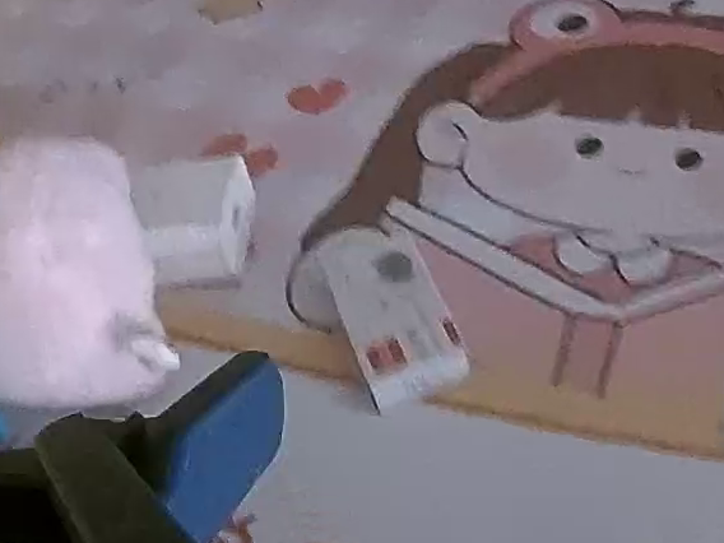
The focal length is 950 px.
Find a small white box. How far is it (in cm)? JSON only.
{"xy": [398, 320], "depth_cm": 27.4}
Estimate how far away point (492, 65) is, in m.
0.395
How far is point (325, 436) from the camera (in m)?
0.262
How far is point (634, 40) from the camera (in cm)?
39.8
